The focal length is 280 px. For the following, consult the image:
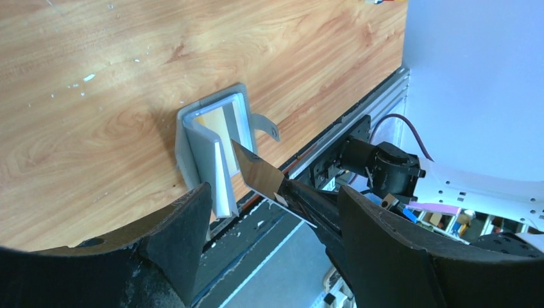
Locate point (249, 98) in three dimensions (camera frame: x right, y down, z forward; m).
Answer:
(-0.032, -0.069, 0.330)

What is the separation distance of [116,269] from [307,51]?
1.209 ft

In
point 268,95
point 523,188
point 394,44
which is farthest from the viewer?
point 394,44

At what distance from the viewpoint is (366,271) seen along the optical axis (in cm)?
10.2

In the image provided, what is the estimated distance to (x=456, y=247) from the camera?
7.1cm

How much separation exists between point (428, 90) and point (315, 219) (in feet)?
2.08

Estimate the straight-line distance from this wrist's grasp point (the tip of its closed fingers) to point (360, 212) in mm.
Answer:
53

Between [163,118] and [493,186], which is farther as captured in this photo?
[493,186]

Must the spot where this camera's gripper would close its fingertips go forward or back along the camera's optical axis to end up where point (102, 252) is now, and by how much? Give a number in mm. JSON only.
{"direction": "back", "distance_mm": 90}

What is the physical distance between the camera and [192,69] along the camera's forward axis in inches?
10.39

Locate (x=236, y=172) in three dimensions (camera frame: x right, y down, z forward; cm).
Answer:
(-5.1, 2.0, 35.0)

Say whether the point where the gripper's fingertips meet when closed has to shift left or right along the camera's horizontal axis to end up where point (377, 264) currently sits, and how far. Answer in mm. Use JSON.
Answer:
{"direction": "right", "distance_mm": 35}

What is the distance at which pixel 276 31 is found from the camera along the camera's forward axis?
325 mm

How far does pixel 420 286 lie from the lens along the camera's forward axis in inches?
2.57

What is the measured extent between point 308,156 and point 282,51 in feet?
0.62

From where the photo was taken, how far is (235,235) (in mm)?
398

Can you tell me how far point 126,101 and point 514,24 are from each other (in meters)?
0.65

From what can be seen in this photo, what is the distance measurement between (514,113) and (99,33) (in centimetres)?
74.1

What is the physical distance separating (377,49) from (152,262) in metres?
0.55

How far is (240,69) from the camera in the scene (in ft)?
1.00

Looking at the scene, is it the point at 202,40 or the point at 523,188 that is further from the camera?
the point at 523,188

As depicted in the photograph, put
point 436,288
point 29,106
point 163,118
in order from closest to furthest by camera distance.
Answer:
point 436,288
point 29,106
point 163,118

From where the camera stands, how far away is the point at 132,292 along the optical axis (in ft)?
0.21

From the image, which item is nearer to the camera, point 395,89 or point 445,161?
point 395,89

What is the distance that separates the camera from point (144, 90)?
0.782 ft

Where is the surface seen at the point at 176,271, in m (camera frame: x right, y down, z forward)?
(-0.034, 0.039, 0.095)

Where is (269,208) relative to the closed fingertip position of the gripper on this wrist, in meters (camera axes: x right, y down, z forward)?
(-0.010, 0.064, 0.288)
